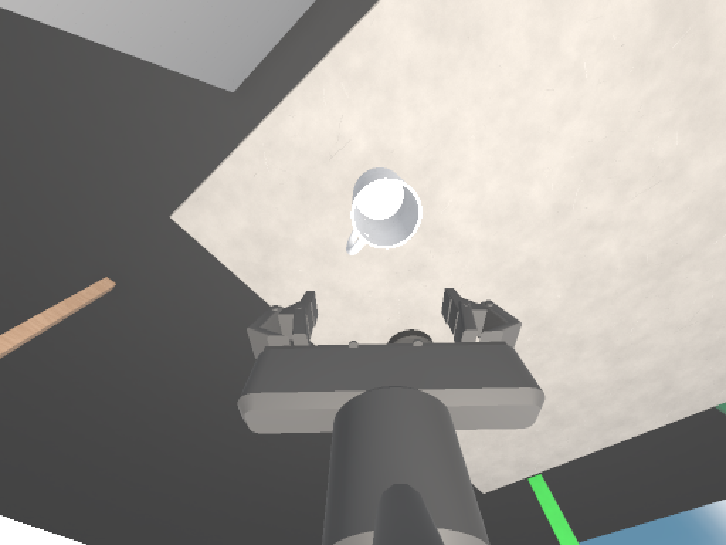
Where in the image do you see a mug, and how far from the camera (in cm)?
[383,210], 38.1 cm

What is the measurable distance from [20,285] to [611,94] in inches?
94.76

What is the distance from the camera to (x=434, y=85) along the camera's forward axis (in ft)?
1.050

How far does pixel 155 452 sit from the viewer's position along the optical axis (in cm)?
209.0

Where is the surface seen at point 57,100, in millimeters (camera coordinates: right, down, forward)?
(-1209, -682, 1064)

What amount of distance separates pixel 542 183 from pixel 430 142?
170mm

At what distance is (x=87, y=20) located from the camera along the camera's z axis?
0.464 meters

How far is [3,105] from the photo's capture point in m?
1.069

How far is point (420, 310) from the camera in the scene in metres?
0.463

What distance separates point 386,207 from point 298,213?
0.126m

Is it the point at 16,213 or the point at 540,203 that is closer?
the point at 540,203

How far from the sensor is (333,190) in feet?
1.221

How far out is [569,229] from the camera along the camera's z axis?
0.402 meters

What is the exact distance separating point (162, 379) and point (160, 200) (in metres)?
1.203

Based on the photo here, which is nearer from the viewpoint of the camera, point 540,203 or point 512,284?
point 540,203

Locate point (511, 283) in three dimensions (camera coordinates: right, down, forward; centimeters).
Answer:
(24.4, 1.7, 44.2)

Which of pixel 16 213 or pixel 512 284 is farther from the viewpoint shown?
pixel 16 213

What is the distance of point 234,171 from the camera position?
0.358m
